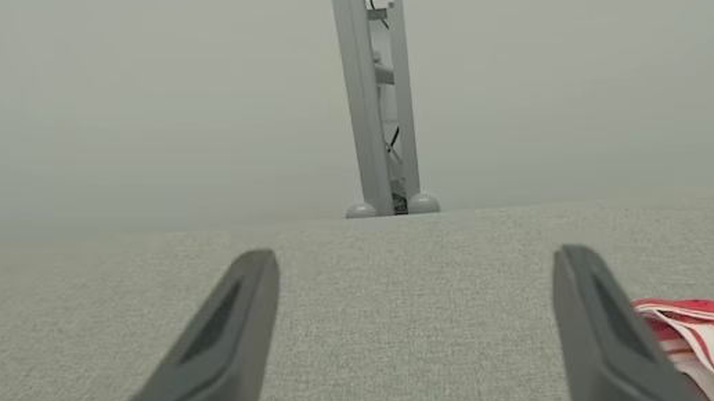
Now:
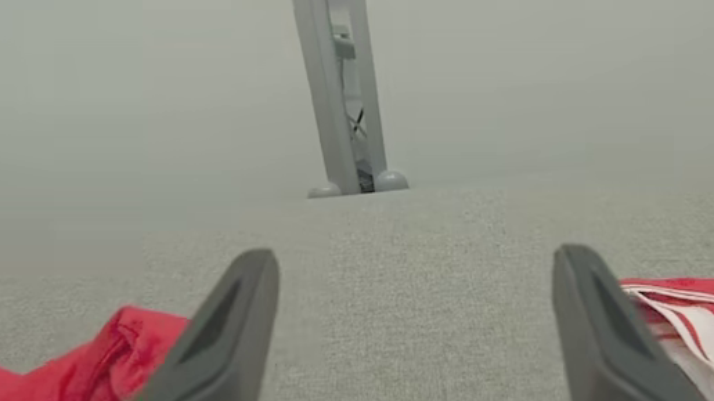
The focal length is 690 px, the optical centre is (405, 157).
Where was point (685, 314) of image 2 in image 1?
[698, 331]
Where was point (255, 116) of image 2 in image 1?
[296, 137]
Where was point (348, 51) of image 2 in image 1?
[386, 77]
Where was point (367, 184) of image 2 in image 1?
[401, 206]
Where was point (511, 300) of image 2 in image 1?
[540, 315]
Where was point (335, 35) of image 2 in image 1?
[373, 60]
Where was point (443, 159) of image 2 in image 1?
[473, 182]
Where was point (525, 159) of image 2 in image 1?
[551, 184]
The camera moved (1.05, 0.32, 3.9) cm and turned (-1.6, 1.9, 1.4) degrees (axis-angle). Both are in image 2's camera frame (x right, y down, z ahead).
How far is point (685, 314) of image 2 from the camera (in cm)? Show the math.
Match in image 1: (698, 331)
Lens distortion: small
Without the rotation = (698, 331) rotated by (1.6, -1.9, -1.4) degrees = (673, 302)
Disparity in x = 673 - 685 = -12 px
Pixels from centre = 673 - 405 = 268 px
Depth = (focal length * move right - pixels from centre * move ahead) / disparity = (690 * 1.05 - 268 * 3.9) / (-12) = (724.5 - 1045.2) / (-12) = -320.7 / (-12) = 26.7 cm
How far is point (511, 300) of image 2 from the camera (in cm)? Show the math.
Match in image 1: (540, 315)
Lens distortion: small
Without the rotation = (540, 315) rotated by (1.6, -1.9, -1.4) degrees = (519, 291)
Disparity in y = 291 - 300 = -9 px, too small to triangulate
Depth by eye: about 34.8 cm
